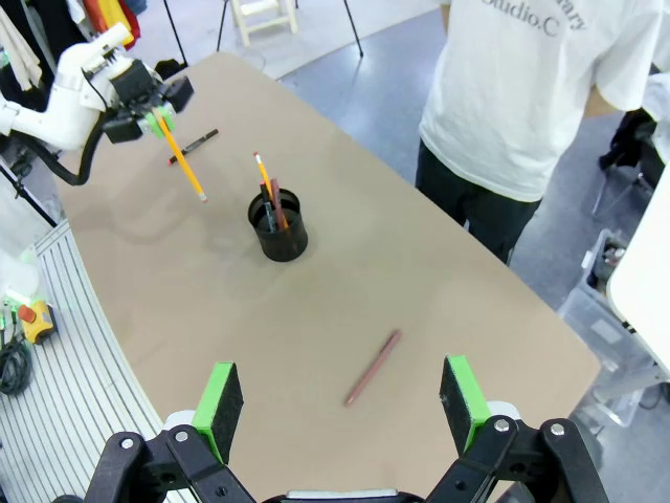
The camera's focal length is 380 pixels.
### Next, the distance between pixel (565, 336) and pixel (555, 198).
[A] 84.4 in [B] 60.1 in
B

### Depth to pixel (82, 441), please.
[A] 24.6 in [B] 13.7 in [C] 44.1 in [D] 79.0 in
A

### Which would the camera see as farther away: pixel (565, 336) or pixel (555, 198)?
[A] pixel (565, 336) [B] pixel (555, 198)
B

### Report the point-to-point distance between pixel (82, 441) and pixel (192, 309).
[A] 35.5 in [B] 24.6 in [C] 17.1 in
C

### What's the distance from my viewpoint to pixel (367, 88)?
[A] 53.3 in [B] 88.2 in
B

